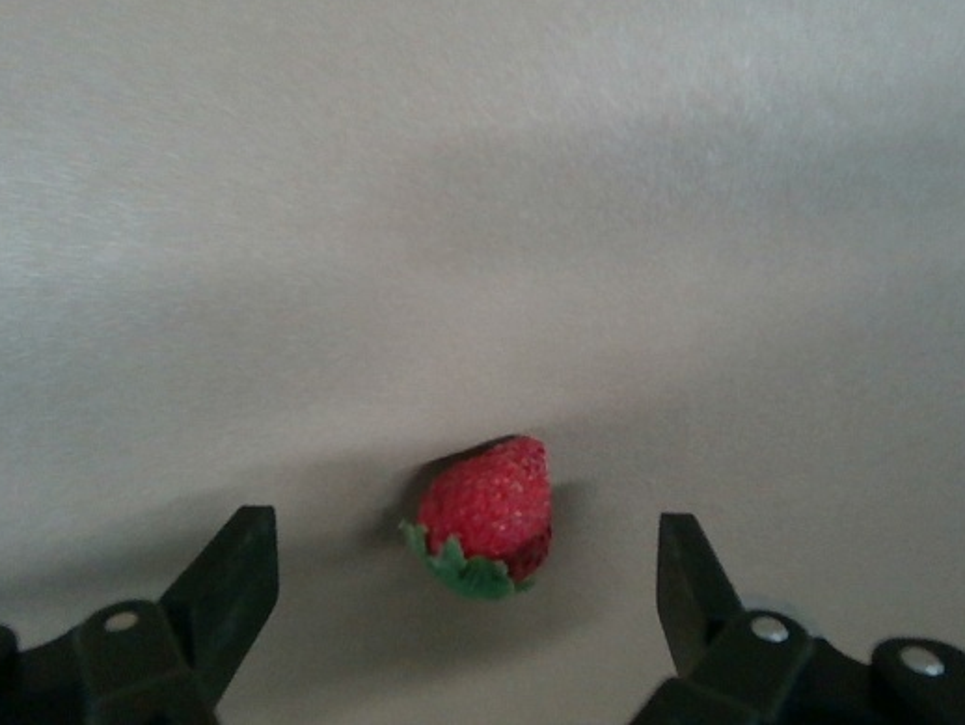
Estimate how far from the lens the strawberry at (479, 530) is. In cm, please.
15.1 cm
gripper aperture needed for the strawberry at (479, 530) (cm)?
3.0 cm
